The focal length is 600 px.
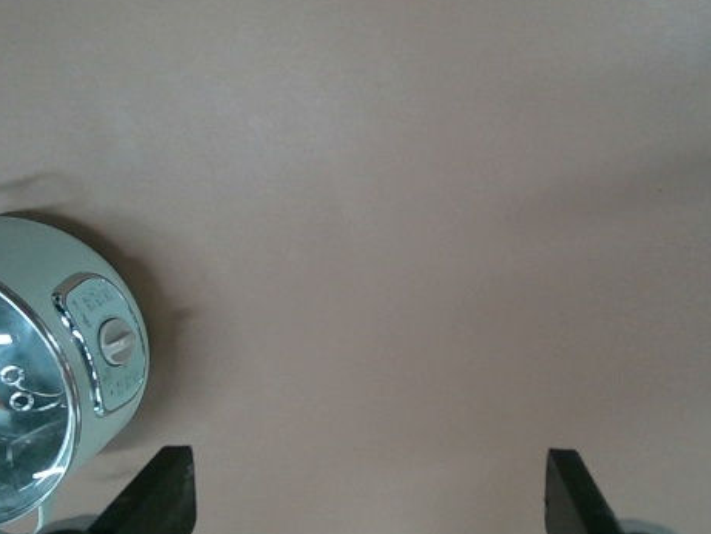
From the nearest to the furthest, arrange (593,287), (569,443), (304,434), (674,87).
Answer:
1. (674,87)
2. (593,287)
3. (569,443)
4. (304,434)

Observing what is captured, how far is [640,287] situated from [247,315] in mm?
375

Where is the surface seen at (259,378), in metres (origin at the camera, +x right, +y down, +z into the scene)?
(-0.095, 0.112, 0.614)

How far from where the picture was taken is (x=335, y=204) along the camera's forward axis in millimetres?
553

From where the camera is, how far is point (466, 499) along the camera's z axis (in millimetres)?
618

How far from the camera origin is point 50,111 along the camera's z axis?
22.37 inches

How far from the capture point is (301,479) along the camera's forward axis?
640 millimetres

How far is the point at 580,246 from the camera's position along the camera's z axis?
53.0cm

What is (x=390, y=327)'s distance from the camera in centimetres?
57.8

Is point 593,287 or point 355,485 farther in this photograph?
point 355,485

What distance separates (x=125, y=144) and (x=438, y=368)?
1.185ft

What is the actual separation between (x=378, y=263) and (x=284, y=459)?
23.7 cm

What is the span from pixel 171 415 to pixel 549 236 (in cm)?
42.3

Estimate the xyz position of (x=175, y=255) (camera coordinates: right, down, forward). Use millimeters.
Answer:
(-172, -11, 590)

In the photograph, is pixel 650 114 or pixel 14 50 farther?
pixel 14 50

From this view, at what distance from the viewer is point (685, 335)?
538 mm

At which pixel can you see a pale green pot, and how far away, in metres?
(56, 343), 0.476 metres

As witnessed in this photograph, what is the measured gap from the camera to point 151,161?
56.7 cm
